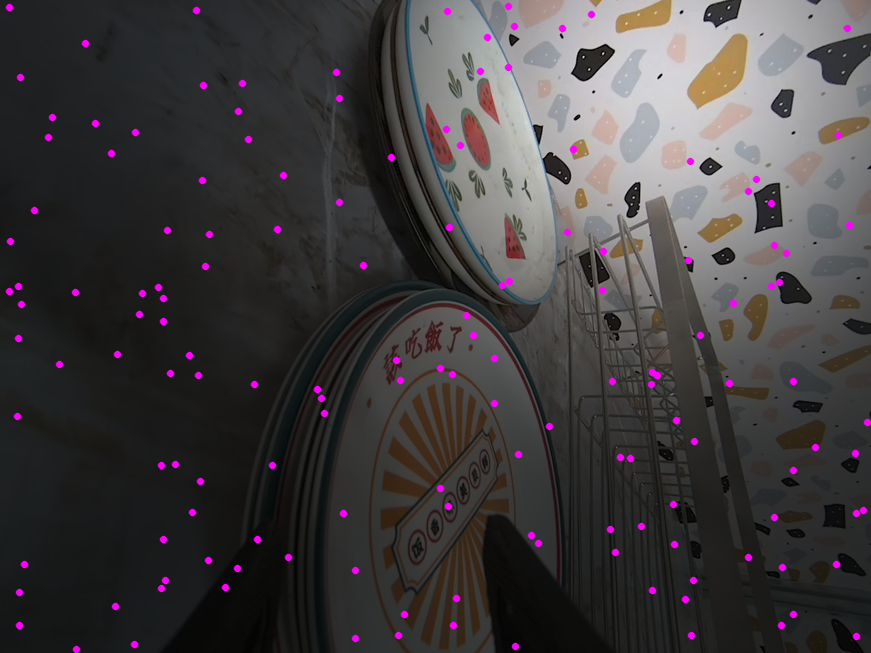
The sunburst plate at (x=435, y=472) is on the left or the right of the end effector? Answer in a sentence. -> The side of the gripper that the sunburst plate at (x=435, y=472) is on is the right.
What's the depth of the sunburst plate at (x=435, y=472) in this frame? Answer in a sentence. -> The camera's distance to the sunburst plate at (x=435, y=472) comes out to 17.5 cm.
